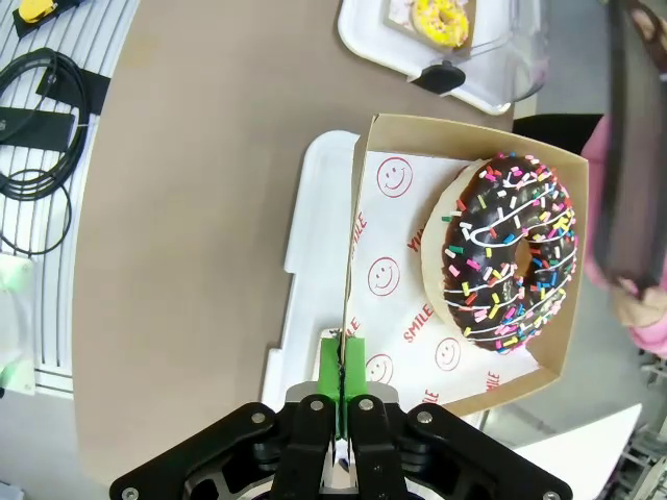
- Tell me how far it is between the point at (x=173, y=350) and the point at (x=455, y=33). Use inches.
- 22.8 in or so.
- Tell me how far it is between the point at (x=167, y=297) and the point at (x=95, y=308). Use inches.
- 3.7 in or so.
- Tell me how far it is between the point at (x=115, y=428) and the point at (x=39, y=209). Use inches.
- 13.6 in or so.
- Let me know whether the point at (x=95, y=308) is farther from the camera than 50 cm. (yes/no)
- no
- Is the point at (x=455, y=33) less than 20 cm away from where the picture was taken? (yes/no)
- no
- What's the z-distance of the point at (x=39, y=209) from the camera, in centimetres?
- It's roughly 45.4 cm from the lens.
